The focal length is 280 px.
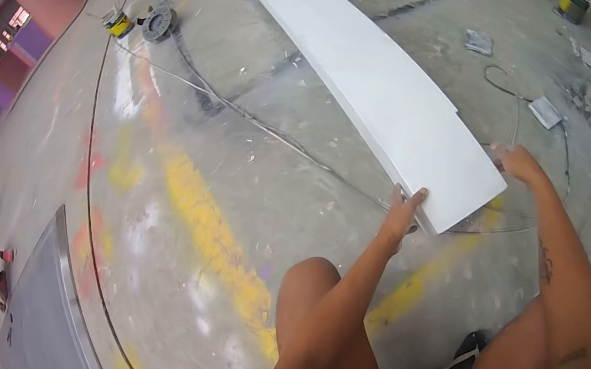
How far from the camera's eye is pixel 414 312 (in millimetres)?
617

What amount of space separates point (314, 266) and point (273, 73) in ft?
2.528

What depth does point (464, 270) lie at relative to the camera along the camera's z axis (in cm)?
61.2

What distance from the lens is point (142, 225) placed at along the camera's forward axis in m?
0.932

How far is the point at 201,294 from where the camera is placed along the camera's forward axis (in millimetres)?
795

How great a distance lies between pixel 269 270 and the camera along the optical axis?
0.755m

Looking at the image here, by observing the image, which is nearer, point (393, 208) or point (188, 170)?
point (393, 208)

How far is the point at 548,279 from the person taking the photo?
0.234 metres

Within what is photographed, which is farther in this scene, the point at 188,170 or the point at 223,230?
the point at 188,170

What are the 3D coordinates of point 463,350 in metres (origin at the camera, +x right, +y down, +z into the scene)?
(0.412, 0.422, 0.521)

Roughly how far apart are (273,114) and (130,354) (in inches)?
41.91

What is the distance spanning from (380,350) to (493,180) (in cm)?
50.9

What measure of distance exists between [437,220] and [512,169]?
0.178 meters

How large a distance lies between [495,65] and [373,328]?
3.308 feet

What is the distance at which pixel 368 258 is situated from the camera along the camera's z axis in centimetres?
42.7

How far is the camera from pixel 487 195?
45.8 centimetres

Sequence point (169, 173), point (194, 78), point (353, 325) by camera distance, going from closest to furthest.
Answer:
1. point (353, 325)
2. point (169, 173)
3. point (194, 78)

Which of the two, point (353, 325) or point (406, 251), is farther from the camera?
point (406, 251)

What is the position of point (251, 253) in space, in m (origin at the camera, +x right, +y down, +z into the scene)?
(-0.129, 0.196, 0.784)

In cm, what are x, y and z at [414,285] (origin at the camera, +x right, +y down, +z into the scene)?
(30.4, 26.2, 64.2)

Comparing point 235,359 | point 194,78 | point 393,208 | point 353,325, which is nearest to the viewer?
point 353,325

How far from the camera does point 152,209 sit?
94.0 cm

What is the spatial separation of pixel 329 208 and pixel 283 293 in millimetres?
345
